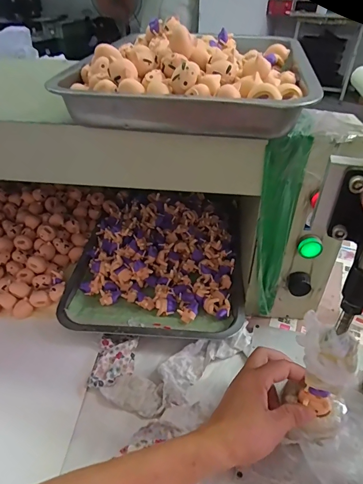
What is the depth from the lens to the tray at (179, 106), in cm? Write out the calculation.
Edges: (45, 87), (320, 87)
Physical size parallel to the image plane ≈ 27.3 cm
Size in the image = 320 − 45 = 275 px
Focal length ≈ 350 px
Depth = focal length × physical size ÷ size in the image = 350 × 27.3 ÷ 275 = 34.7 cm
